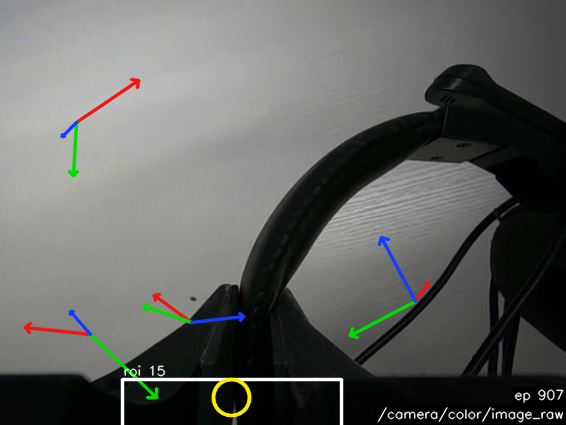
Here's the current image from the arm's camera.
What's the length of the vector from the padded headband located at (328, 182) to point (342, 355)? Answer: 5.8 centimetres
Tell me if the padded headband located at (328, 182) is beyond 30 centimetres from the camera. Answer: no
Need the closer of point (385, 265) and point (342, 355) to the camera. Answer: point (342, 355)
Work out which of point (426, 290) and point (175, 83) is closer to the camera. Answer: point (426, 290)
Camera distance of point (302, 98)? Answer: 40.9 centimetres
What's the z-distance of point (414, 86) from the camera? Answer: 40.9 centimetres
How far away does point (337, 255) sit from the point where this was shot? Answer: 36.8 centimetres
